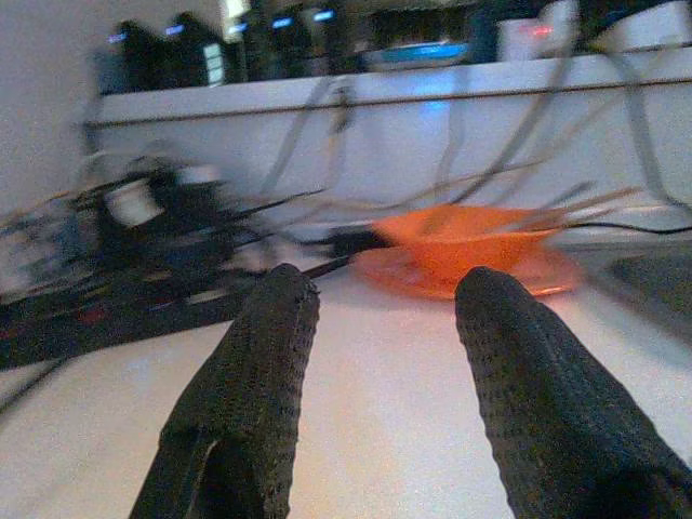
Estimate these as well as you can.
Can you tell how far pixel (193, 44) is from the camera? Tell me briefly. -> About 63.4cm.
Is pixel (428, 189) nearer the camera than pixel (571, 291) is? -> no
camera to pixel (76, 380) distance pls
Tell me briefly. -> About 32.1cm from the camera.
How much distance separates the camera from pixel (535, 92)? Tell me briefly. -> Roughly 57.6cm from the viewpoint.
